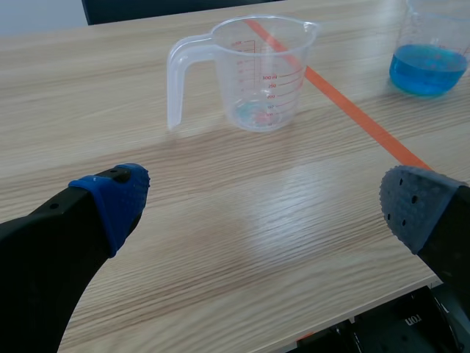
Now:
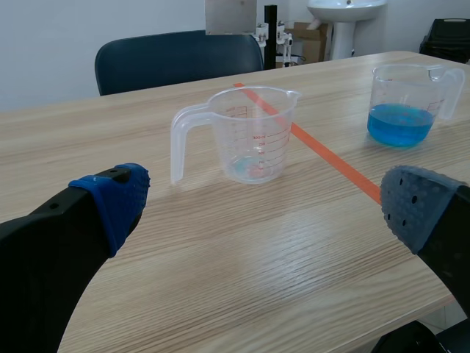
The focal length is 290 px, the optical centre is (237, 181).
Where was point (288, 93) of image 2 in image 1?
[305, 24]
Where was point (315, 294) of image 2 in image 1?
[323, 256]
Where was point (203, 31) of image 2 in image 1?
out of view
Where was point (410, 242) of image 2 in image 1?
on the gripper
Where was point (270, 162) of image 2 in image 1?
[280, 108]
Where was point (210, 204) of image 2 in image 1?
[211, 153]
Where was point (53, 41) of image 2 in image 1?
out of view
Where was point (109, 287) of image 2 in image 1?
hidden
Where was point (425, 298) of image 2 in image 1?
hidden
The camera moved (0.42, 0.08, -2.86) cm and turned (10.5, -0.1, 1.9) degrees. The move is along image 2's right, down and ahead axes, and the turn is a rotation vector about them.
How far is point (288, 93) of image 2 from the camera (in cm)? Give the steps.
Match in image 1: (305, 24)
Lens distortion: small
With the camera's turn undone = (305, 24) rotated by (-10.5, 0.1, -1.9) degrees = (296, 85)
Parallax in x = 296 - 288 = 8 px, too small to triangulate
Depth by eye ≈ 31.4 cm
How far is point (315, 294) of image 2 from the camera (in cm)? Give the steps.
Match in image 1: (323, 256)
Lens distortion: small
With the camera's turn undone = (323, 256) rotated by (-10.5, 0.1, -1.9) degrees = (333, 313)
Parallax in y = 313 - 294 = 19 px
Pixels from centre = 313 - 181 = 132 px
Depth = (focal length × move down - pixels from centre × move ahead) / parallax = (290 × 0.08 - 132 × (-2.86)) / 19 = (23.2 - (-377.52)) / 19 = 400.72 / 19 = 21.1 cm
